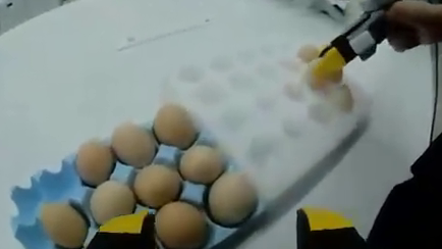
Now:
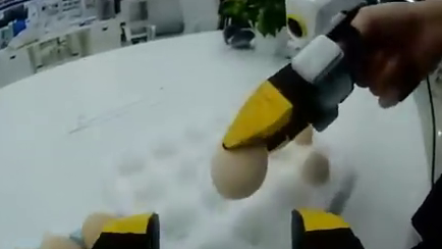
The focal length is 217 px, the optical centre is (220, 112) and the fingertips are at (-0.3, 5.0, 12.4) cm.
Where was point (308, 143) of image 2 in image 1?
[339, 80]
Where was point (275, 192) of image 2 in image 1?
[311, 110]
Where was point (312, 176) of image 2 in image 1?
[338, 104]
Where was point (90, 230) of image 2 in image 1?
[164, 120]
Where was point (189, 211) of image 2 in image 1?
[244, 113]
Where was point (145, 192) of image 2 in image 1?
[205, 96]
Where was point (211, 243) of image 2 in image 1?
[260, 139]
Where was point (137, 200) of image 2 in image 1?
[199, 101]
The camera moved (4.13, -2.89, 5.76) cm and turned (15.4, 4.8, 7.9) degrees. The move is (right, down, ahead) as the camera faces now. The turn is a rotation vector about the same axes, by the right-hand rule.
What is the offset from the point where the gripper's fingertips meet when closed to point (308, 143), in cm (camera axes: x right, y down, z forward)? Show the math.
Match in image 1: (339, 80)
Lens distortion: too large to triangulate
Depth by eye ≈ 28.8 cm
Right of the camera ≈ 12.4 cm
Down from the camera ≈ 4.4 cm
From the fingertips = (right, down, depth) − fingertips = (12.4, 4.4, 28.8) − (-0.3, 5.0, 12.4) = (12.7, -0.6, 16.4) cm
Between the fingers? no
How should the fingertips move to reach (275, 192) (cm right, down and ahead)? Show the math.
Match in image 1: (311, 110)
Lens distortion: too large to triangulate
Depth by eye ≈ 21.6 cm
Right of the camera ≈ 5.9 cm
Down from the camera ≈ 8.6 cm
From the fingertips = (right, down, depth) − fingertips = (5.9, 8.6, 21.6) − (-0.3, 5.0, 12.4) = (6.2, 3.6, 9.2) cm
Between the fingers? no
